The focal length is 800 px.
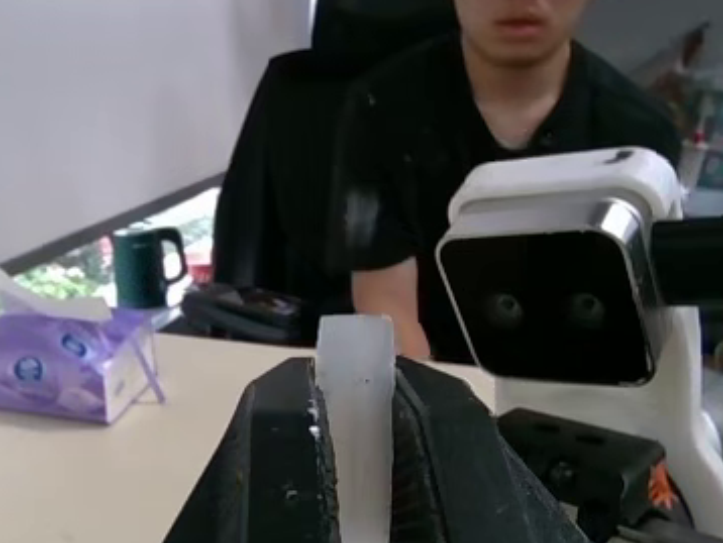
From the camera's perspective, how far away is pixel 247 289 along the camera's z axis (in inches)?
42.65

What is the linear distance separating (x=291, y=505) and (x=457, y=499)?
14mm

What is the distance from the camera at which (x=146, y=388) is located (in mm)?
606

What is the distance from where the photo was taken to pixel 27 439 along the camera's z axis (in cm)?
53.4

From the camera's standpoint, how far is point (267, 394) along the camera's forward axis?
0.09m

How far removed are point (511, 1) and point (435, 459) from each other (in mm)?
902

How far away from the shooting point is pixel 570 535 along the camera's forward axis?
0.226 feet

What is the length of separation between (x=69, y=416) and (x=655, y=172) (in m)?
0.49

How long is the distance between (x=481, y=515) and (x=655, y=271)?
109mm

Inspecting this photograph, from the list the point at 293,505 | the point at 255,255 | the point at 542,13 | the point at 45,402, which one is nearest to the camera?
the point at 293,505

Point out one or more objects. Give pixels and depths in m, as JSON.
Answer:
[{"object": "white plunger", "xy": [354, 443], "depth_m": 0.091}]

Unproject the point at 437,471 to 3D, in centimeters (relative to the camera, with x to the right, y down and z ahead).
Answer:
(0.7, 1.8, 7.2)

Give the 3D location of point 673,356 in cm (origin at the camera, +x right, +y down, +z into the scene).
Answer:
(6.6, 1.9, 17.8)

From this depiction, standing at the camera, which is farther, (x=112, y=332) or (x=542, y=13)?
(x=542, y=13)

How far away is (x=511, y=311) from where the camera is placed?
179 millimetres

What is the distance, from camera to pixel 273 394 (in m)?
0.09

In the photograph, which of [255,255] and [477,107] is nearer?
[477,107]

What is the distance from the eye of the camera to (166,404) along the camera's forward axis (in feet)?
1.95
